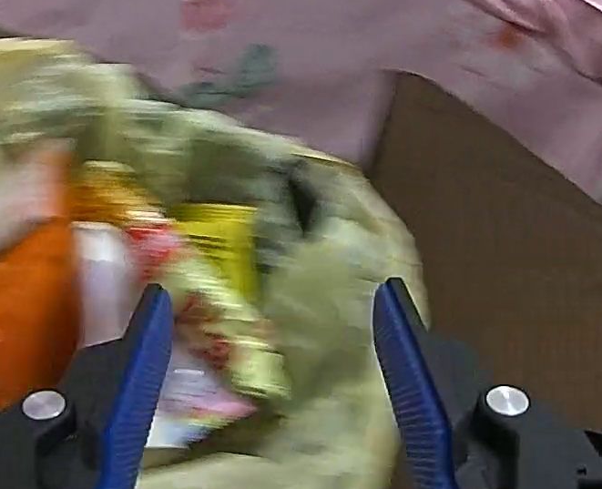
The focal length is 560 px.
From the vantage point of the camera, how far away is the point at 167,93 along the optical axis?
2.088 ft

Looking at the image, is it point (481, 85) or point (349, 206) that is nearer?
point (349, 206)

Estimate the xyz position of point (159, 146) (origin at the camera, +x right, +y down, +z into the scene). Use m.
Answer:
(-0.073, -0.050, 0.281)

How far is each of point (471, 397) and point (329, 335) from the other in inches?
6.39

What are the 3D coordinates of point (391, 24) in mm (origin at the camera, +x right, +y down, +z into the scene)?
(92, -216, 520)

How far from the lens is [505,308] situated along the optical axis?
277 millimetres

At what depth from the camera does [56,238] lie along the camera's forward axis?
0.636 feet

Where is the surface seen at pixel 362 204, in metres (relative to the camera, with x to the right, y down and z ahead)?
(0.032, -0.020, 0.284)

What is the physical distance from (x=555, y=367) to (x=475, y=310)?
0.059m

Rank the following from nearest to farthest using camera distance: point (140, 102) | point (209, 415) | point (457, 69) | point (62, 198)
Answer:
point (62, 198) < point (209, 415) < point (140, 102) < point (457, 69)

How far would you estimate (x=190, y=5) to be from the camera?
0.567m

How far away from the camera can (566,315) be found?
311 millimetres

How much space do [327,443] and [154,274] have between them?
0.103 m

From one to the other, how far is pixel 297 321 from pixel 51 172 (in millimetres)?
130

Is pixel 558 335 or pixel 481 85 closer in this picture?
pixel 558 335

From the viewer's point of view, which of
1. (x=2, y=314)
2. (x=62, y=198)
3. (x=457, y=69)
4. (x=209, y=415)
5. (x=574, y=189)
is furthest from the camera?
(x=457, y=69)

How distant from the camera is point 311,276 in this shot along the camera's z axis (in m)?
0.267

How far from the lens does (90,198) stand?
0.778 ft

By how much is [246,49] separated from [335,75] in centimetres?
10.2

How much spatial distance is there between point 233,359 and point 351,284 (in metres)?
0.064

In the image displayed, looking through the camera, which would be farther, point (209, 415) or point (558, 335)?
point (558, 335)

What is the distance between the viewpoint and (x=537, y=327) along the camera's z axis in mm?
284

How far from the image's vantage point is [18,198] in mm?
197
